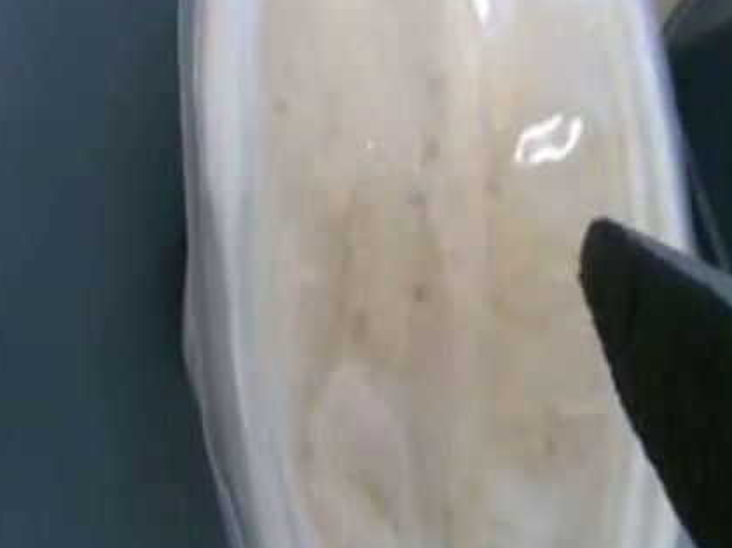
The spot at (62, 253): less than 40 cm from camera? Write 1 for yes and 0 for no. 1
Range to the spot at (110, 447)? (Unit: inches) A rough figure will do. 7 in.
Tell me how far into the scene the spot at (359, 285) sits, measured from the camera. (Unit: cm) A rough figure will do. 20 cm.
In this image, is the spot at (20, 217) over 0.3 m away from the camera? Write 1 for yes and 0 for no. 0
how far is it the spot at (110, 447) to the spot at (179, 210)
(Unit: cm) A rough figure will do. 5 cm.
